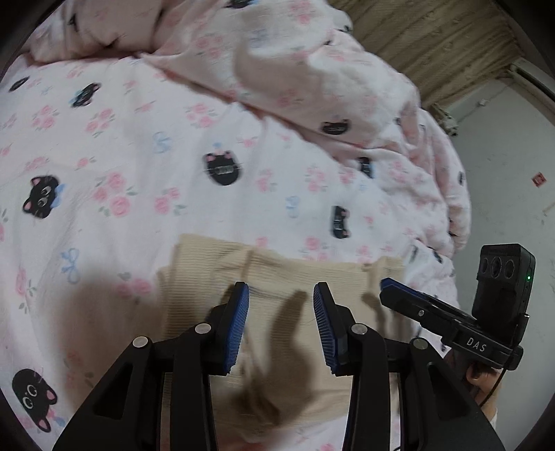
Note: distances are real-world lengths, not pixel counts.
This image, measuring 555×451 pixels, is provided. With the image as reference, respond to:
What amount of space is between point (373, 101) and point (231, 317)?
0.739 feet

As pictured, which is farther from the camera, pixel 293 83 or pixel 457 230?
pixel 457 230

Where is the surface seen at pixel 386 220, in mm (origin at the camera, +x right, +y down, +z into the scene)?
(135, -18, 242)

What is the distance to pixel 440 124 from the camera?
1.23 metres

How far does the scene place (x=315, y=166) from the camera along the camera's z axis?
0.20 metres

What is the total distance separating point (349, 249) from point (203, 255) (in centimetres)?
14.8

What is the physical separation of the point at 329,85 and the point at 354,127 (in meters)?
0.06

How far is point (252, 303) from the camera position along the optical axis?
0.13 m

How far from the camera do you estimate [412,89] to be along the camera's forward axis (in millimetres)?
208

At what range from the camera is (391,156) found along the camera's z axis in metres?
0.25

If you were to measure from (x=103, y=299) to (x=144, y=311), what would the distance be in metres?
0.02

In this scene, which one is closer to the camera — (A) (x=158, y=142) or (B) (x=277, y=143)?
(A) (x=158, y=142)

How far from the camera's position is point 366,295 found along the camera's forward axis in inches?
7.75

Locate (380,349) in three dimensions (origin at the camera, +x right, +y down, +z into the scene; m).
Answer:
(0.037, 0.041, 0.063)

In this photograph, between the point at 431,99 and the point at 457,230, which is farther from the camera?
the point at 431,99

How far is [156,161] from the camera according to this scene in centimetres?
12.3

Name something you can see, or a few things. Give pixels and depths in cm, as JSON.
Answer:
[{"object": "beige ribbed garment", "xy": [278, 274], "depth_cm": 14.4}]

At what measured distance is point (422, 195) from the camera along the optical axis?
280 millimetres
